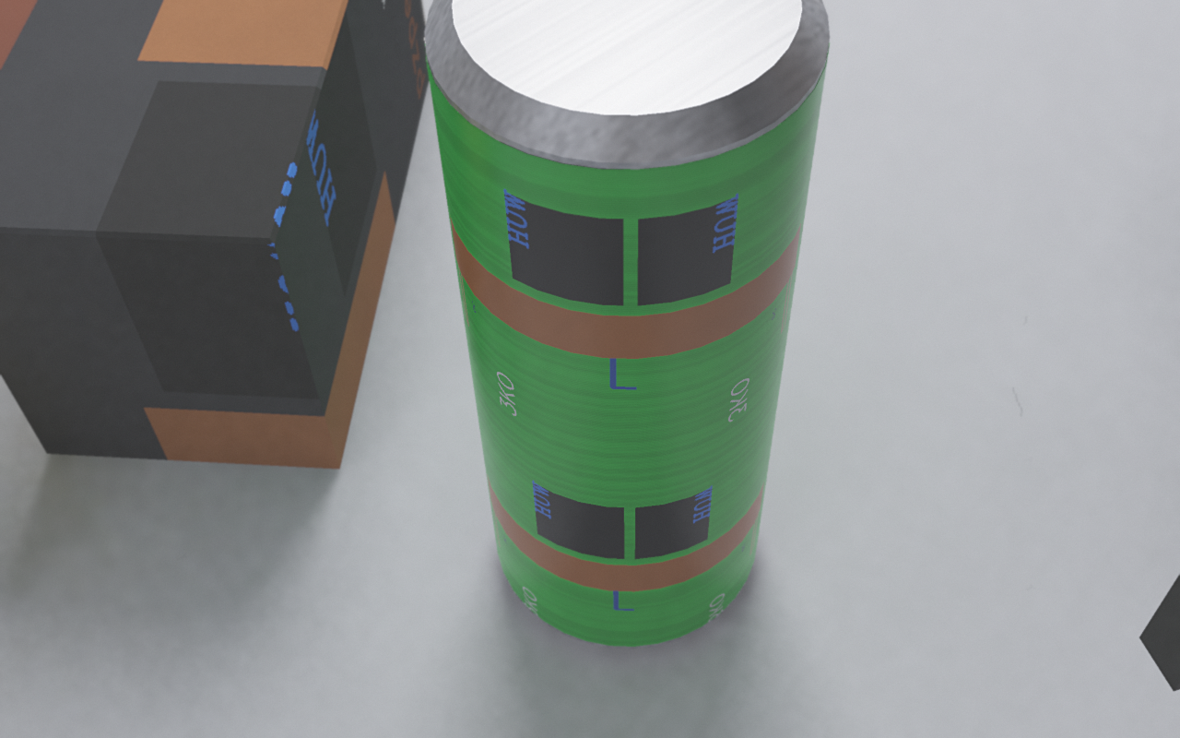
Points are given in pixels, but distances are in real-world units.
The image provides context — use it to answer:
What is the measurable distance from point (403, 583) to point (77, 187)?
0.10 meters

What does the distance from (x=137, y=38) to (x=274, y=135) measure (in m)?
0.04

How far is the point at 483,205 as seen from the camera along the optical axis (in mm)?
179

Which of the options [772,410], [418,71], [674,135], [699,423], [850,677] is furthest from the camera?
[418,71]

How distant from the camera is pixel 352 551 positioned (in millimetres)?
280

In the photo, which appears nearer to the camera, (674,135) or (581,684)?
(674,135)

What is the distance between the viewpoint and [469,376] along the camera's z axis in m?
0.31

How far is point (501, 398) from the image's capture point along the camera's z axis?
0.21 metres

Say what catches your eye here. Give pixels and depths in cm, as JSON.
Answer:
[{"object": "can", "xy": [627, 285], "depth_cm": 17.9}]

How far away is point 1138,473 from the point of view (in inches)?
11.33

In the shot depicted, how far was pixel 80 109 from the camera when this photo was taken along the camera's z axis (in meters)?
0.26

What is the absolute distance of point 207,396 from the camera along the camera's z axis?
27.4 cm

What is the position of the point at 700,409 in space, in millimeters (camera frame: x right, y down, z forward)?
(17, 6, 204)

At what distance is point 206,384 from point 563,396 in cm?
10.1

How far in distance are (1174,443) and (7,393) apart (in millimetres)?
258

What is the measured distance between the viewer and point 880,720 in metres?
0.26

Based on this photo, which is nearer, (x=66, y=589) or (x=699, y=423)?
(x=699, y=423)

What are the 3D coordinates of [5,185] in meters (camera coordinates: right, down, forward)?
(-0.106, -0.033, 0.247)
